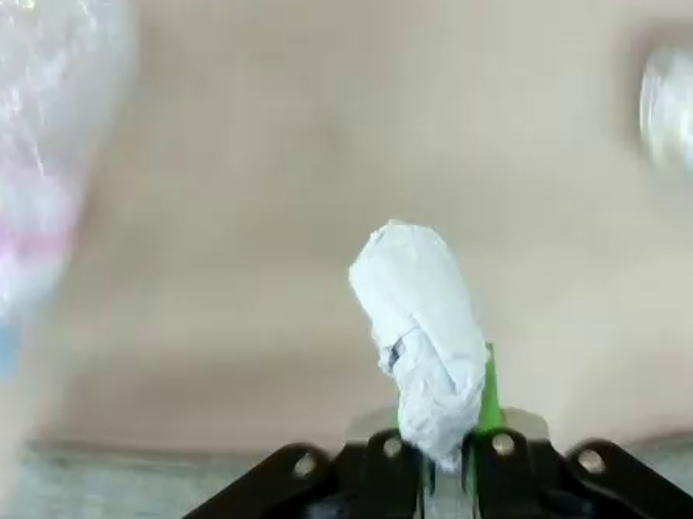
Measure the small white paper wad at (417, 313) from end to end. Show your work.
Actual span ≈ 5.1 cm
Endpoints: (387, 223), (462, 442)
Span in pixels = √((462 - 387)² + (442 - 223)²) = 231 px
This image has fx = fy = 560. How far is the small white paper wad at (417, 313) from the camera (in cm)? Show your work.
Distance from the camera = focal length · actual span / span in pixels = 560 · 5.1 / 231 = 12.4 cm
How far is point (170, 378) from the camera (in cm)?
23.4
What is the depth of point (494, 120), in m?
0.190
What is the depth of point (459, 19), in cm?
17.3
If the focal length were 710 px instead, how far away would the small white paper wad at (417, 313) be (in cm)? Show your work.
Distance from the camera = focal length · actual span / span in pixels = 710 · 5.1 / 231 = 15.7 cm
